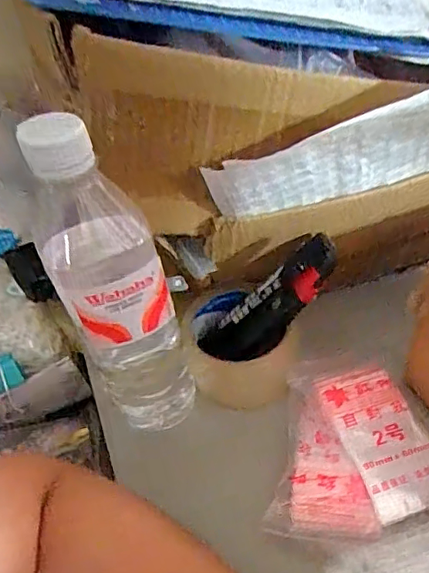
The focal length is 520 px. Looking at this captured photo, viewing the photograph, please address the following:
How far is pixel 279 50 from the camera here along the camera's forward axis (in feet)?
1.252

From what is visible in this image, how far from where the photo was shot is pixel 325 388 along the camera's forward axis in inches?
15.26

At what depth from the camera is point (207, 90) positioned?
0.337 m

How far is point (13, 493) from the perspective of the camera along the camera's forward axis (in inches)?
12.29

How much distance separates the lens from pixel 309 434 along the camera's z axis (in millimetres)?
363

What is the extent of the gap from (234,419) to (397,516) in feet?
0.471

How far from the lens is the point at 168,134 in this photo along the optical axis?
1.175 feet

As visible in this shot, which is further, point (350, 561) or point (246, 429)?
point (246, 429)

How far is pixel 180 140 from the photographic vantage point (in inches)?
14.21

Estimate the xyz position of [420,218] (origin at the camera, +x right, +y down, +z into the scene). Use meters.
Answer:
(0.182, -0.056, 0.455)

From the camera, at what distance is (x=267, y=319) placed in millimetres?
411

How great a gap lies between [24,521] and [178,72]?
0.873 ft

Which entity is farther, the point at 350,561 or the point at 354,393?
the point at 354,393

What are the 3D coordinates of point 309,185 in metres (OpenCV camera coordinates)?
(0.071, -0.065, 0.385)

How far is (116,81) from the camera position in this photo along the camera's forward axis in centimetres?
33.0

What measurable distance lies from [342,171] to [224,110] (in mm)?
91

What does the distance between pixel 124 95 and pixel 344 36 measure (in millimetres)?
156

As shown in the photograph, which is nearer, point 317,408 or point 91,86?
point 91,86

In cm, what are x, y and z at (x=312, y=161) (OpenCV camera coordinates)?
(6.7, -7.6, 35.8)

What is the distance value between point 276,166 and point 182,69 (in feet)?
0.243

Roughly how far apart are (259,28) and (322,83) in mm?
50
